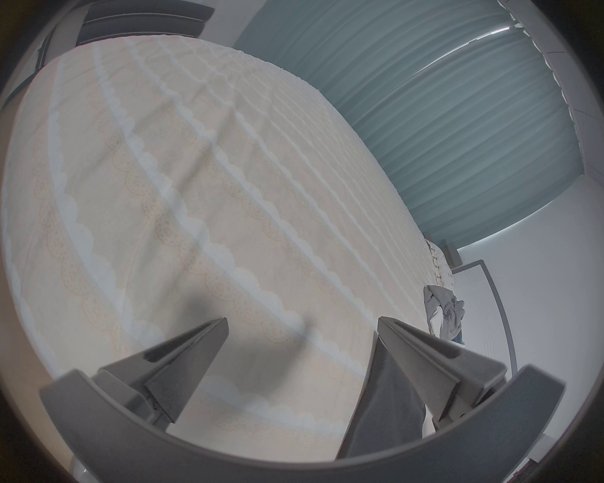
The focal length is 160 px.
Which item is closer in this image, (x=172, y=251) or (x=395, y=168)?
(x=172, y=251)

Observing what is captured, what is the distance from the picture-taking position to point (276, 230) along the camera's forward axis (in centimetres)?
17.1

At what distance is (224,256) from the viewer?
0.124 meters

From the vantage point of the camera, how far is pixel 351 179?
403 millimetres

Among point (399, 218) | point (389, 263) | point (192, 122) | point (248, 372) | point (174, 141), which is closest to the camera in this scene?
point (248, 372)

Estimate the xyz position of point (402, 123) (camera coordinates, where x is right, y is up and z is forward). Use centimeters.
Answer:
(84.3, 97.4, 102.6)

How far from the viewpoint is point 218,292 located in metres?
0.110

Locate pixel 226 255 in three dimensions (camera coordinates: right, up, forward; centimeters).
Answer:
(-6.1, -1.1, 12.6)

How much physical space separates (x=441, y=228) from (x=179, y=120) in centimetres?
201.9

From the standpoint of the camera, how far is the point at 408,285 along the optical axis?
0.409 metres

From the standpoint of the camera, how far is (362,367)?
0.173 metres

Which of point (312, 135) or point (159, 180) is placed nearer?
point (159, 180)

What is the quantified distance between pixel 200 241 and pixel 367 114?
1602 mm

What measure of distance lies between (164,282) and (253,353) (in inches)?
3.23

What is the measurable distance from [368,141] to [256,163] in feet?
4.824

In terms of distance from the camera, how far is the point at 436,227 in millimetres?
1385

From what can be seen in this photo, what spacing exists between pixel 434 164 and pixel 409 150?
0.254m

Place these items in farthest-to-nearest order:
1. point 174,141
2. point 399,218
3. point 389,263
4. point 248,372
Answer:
point 399,218 → point 389,263 → point 174,141 → point 248,372

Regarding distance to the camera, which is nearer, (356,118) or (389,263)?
(389,263)

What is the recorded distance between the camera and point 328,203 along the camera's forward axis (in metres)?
0.266

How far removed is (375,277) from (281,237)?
0.662ft

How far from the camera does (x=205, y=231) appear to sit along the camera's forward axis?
0.396ft

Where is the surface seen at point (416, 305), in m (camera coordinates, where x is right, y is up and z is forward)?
(0.345, -0.192, 0.407)
